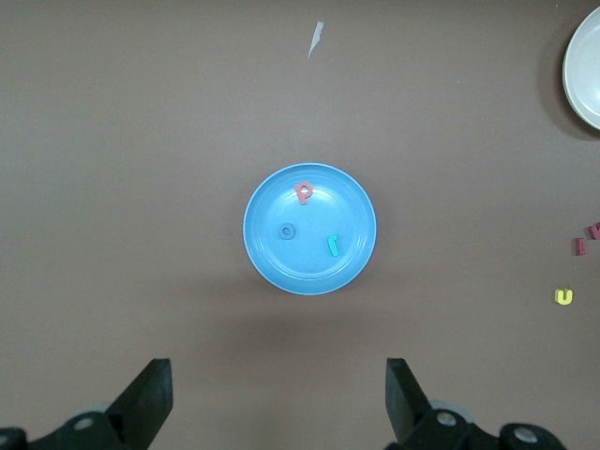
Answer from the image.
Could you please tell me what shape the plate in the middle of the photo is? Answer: The plate is round.
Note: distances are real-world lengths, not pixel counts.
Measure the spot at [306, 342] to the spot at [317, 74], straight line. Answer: 41.3 cm
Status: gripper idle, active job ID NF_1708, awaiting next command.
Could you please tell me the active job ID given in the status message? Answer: The active job ID is NF_1708.
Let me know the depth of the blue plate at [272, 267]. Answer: 55.1 cm
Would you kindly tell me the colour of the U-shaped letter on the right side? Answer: The U-shaped letter is yellow.
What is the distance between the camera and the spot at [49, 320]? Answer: 56.5 cm
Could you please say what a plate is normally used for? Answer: Serving food
